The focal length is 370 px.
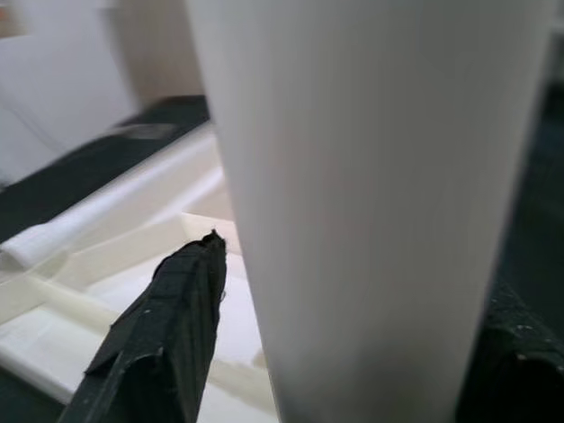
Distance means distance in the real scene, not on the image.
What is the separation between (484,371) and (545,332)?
1.2 centimetres

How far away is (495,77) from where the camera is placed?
1.69 inches

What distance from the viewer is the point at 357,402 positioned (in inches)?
2.39

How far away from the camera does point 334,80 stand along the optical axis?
44 millimetres

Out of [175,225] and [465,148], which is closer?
[465,148]

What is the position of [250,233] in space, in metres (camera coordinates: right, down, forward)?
(-0.005, 0.004, 0.059)

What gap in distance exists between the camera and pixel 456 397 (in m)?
0.06

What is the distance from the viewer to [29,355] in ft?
0.88

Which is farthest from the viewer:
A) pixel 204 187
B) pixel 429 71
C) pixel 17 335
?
pixel 204 187

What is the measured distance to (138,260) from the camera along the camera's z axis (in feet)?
1.06

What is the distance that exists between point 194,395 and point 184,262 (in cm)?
2.6

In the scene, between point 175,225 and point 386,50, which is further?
point 175,225

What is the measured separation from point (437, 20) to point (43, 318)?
13.54 inches

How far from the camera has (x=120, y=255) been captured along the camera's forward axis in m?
0.32

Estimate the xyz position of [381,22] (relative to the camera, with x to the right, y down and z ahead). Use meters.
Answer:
(0.011, -0.022, 0.041)

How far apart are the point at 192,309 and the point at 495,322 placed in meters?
0.05

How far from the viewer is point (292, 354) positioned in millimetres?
62

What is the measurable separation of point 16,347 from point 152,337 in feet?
0.95

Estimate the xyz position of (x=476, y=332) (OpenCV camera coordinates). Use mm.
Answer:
(32, 20, 60)

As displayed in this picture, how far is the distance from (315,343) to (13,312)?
33.6cm

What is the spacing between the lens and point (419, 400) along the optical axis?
0.06 m

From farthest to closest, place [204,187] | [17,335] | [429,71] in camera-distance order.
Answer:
[204,187]
[17,335]
[429,71]
